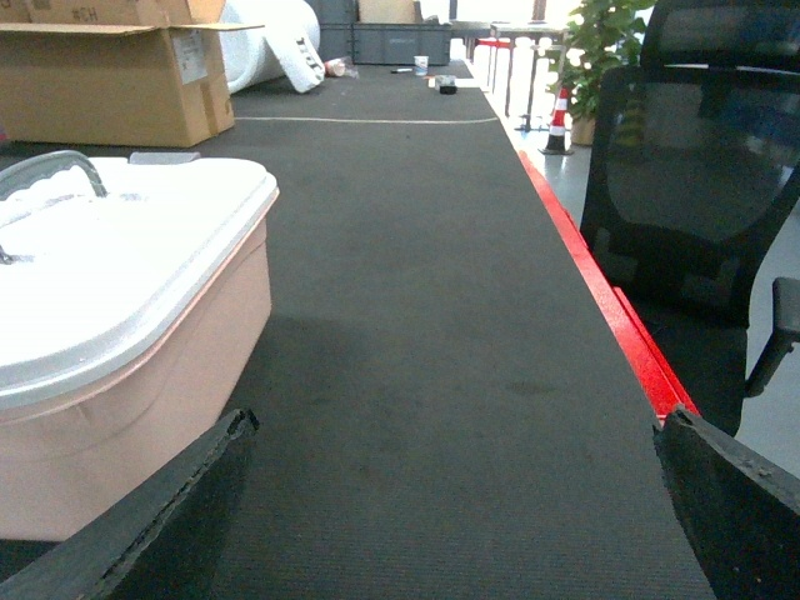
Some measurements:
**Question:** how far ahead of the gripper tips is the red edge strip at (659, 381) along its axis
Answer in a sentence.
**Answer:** The forward offset of the red edge strip at (659, 381) from the gripper's fingertips along the tool axis is 28.9 centimeters.

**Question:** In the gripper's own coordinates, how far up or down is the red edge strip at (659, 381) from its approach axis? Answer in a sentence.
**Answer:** The TCP, moving up or down in gripper coordinates to center on the red edge strip at (659, 381), needs to go 21.4 centimeters down.

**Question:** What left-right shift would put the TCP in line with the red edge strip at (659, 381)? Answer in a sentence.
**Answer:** Centering the tool tip on the red edge strip at (659, 381) calls for a sideways translation of 21.6 centimeters right.

